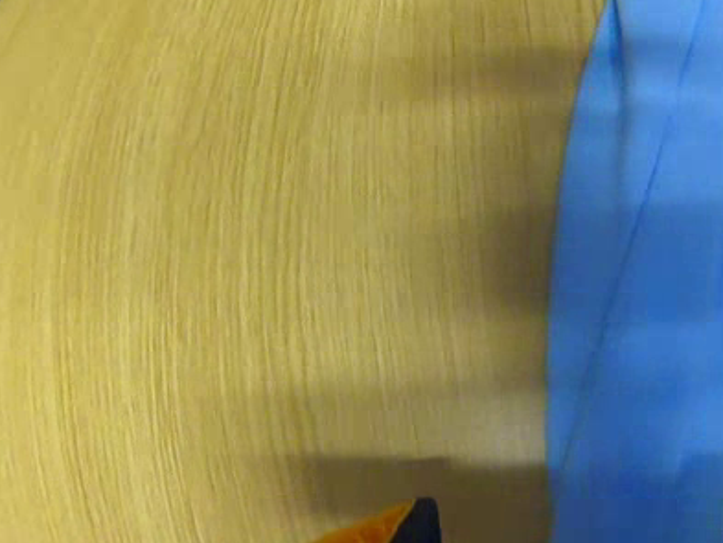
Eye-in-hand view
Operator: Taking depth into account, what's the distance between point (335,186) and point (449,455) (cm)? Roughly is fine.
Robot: 12 cm or so.
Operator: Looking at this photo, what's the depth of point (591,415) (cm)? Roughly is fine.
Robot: Its depth is about 17 cm.
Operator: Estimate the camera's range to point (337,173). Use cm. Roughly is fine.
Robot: I'd say 23 cm.
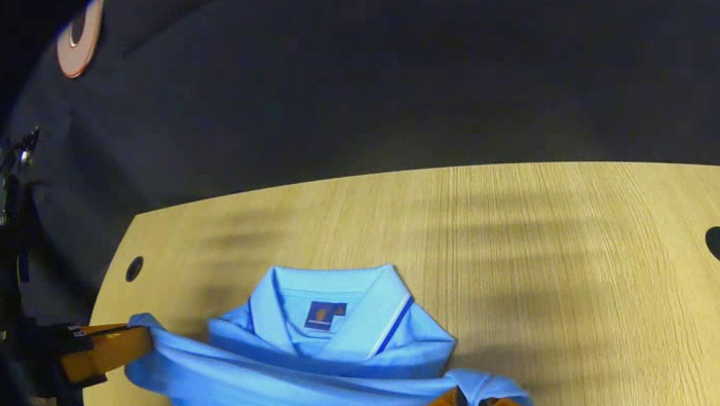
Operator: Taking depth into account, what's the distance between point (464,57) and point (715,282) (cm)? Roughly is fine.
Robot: 35 cm or so.
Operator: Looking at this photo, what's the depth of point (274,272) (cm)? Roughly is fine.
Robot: Its depth is about 36 cm.
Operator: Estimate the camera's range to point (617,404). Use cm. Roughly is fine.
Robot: I'd say 14 cm.
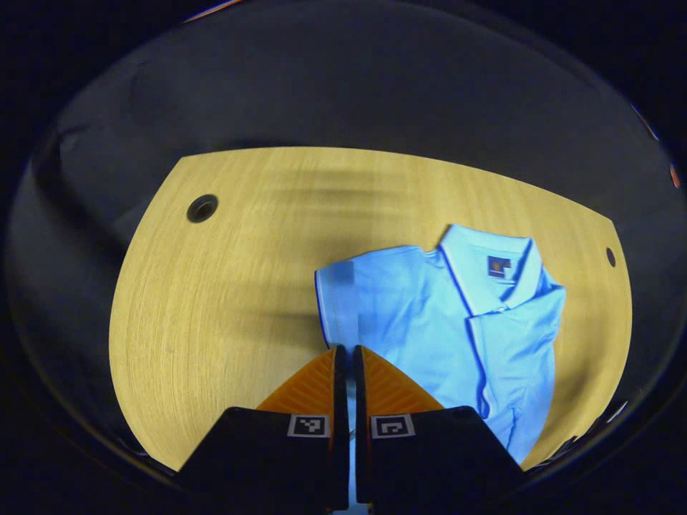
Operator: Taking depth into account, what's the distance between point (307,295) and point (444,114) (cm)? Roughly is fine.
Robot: 33 cm or so.
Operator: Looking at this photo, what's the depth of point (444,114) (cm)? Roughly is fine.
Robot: Its depth is about 24 cm.
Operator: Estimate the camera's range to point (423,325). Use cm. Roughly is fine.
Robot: I'd say 23 cm.
